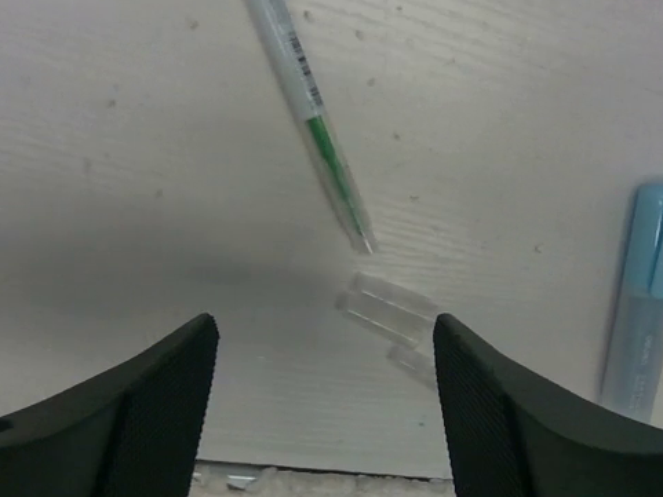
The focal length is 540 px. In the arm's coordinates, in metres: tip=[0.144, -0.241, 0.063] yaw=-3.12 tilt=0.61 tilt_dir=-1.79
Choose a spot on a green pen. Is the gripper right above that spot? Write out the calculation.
Green pen: pixel (308, 105)
Spot straight below the gripper: (298, 292)
Error right in the image ≈ 0.004 m
Error up in the image ≈ 0.068 m
Image right, in the arm's axes = (cos(yaw), sin(yaw)) = (cos(-3.12), sin(-3.12)) = (-1.000, -0.022)
Image up, in the arm's axes = (-sin(yaw), cos(yaw)) = (0.022, -1.000)
Move = error right · image right + error up · image up = 0.004 · (-1.000, -0.022) + 0.068 · (0.022, -1.000) = (-0.003, -0.068) m
New position = tip + move = (0.144, -0.241) + (-0.003, -0.068) = (0.141, -0.309) m
Length of the move = √((-0.003)² + (-0.068)²) = 0.068 m
Lined up (within 0.02 m)? 0.068 ≥ 0.02, so no
